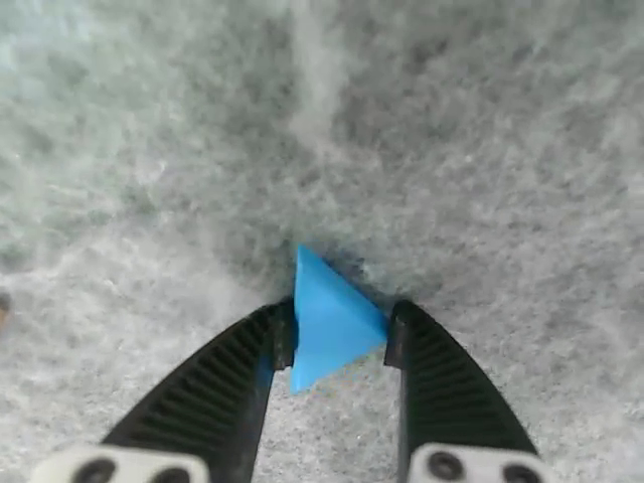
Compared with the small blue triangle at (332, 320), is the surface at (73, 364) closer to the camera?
Nope.

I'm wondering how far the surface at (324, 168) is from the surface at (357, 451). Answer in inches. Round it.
About 4 inches.

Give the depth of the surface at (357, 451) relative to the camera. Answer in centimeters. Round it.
About 16 centimeters.

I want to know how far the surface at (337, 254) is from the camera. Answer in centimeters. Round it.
About 11 centimeters.

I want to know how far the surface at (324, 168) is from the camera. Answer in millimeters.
About 97 millimeters.

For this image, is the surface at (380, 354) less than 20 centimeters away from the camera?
Yep.

